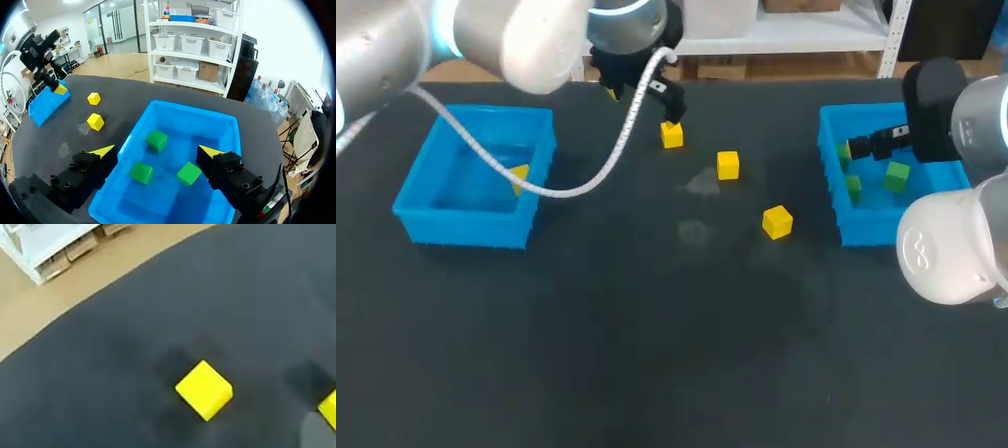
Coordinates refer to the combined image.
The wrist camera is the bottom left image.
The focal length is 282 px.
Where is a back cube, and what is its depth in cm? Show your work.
Pixel: (204, 391)
Opposite edges: (189, 405), (221, 374)
Size in the image = √((221 - 189)² + (405 - 374)²) = 45 px
Physical size ≈ 3.2 cm
Depth = focal length × physical size / size in the image = 282 × 3.2 / 45 = 20.1 cm
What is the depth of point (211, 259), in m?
0.280
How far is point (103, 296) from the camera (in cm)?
28.5
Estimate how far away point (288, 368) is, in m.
0.227
